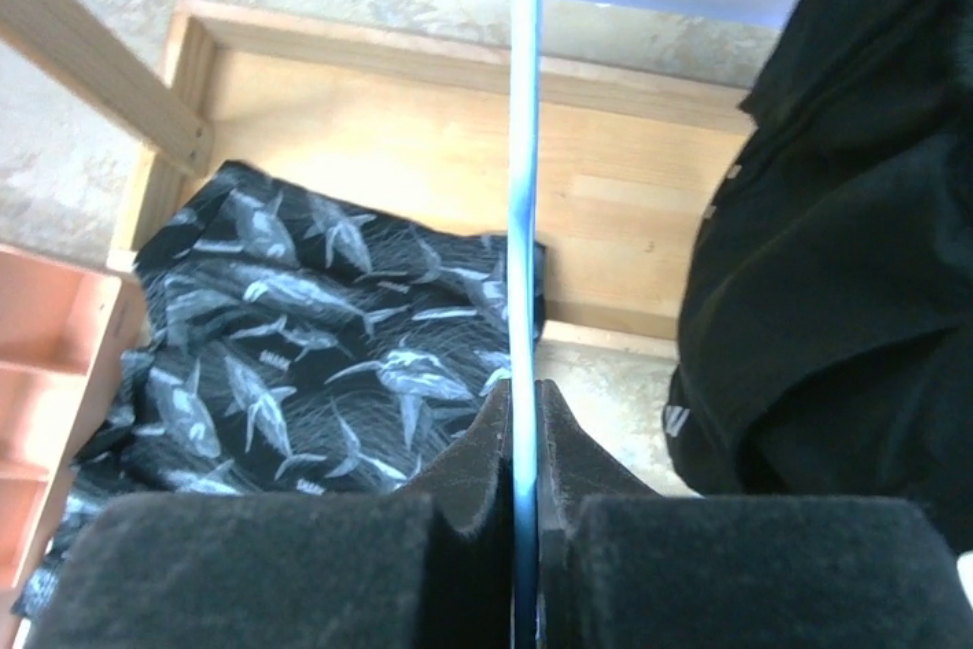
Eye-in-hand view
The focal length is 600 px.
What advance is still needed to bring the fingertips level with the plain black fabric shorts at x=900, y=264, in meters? 0.019 m
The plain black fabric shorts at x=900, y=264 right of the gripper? yes
